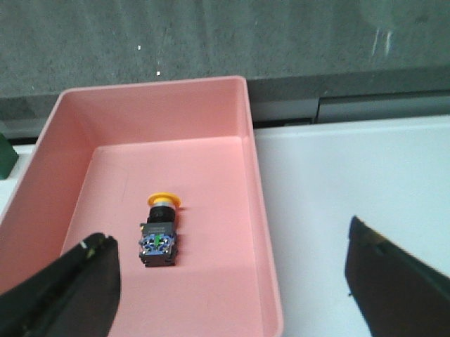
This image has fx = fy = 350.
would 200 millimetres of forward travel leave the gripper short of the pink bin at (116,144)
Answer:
yes
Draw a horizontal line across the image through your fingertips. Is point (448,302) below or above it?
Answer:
below
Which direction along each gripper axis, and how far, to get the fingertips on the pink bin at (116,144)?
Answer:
left by 162 millimetres / down by 85 millimetres / forward by 385 millimetres
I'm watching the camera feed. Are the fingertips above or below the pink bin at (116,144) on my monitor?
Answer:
below
